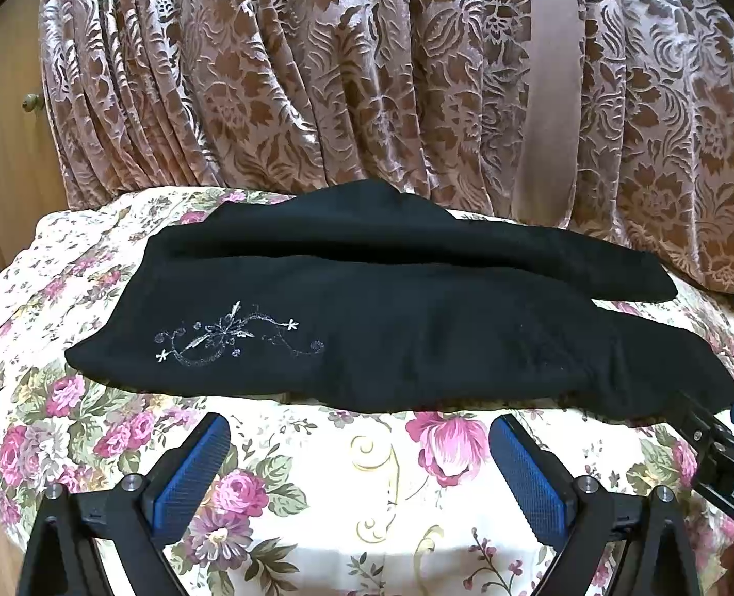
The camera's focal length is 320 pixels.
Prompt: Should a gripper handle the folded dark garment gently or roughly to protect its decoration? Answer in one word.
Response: Gently

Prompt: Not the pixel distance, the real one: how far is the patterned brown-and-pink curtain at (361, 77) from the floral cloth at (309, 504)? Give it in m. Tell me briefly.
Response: Looks like 0.521 m.

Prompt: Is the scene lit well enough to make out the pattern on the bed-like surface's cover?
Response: Yes, the light is bright enough to show the pattern clearly.

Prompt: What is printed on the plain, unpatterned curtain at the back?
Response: The curtain isn't plain; it's patterned.

